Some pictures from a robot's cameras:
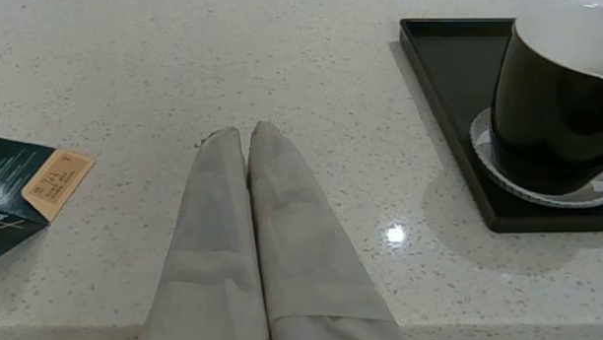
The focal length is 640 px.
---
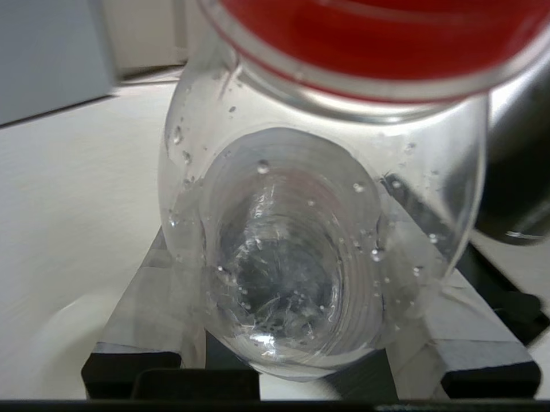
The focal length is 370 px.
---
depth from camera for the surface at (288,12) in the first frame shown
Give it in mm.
616 millimetres
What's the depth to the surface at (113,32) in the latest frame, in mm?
1619 millimetres
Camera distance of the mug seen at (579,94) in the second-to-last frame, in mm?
377 millimetres
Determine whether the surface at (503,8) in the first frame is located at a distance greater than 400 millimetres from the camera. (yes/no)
Yes
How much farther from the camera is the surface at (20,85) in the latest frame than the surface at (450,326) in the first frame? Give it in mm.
1140 millimetres
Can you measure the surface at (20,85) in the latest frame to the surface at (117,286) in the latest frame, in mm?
1561 millimetres
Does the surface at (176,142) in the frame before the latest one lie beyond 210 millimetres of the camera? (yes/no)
Yes
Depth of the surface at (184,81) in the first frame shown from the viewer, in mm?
514 millimetres
